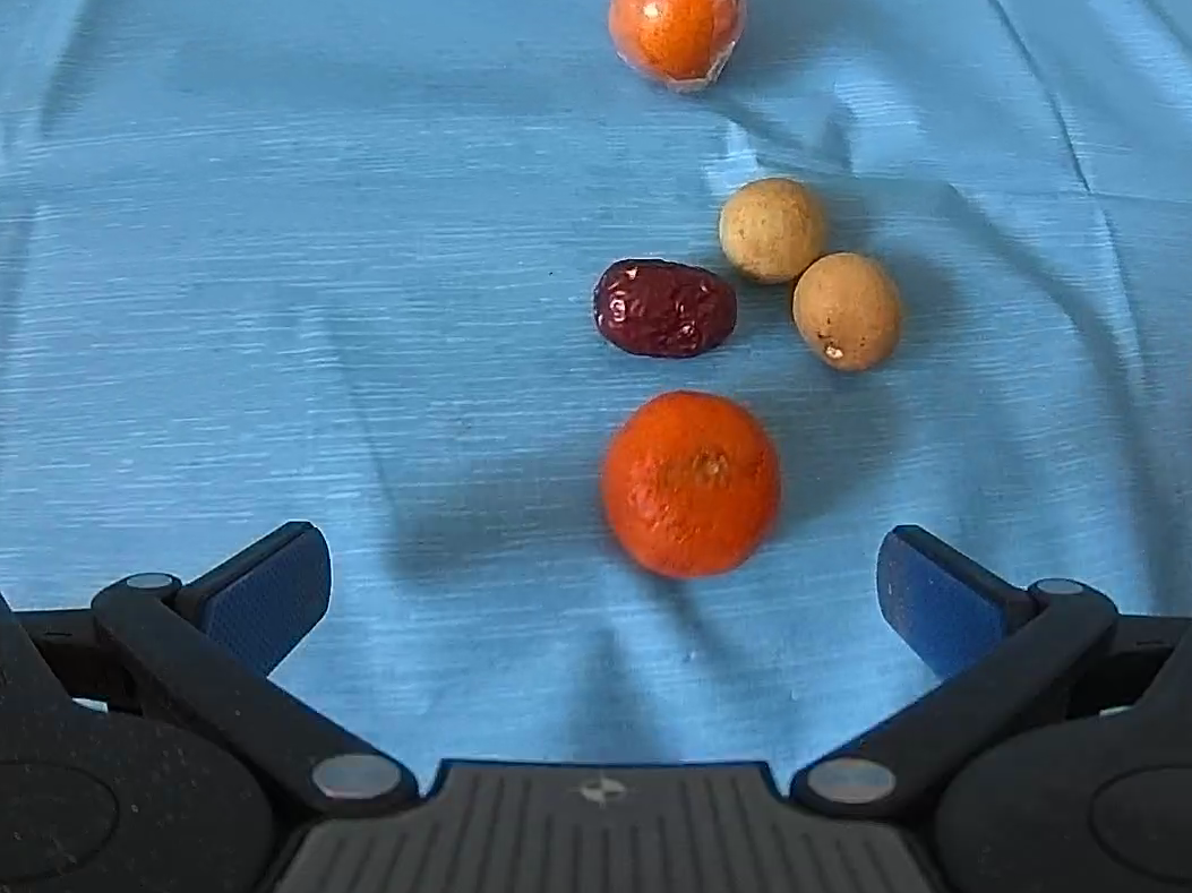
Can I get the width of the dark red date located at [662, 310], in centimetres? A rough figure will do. Roughly 2 cm.
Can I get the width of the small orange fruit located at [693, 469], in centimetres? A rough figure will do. Roughly 4 cm.
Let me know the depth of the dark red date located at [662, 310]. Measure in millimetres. Its depth is about 185 mm.
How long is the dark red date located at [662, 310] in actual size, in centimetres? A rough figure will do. About 3 cm.
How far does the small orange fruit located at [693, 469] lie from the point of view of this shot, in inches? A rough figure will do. Estimated at 6 in.
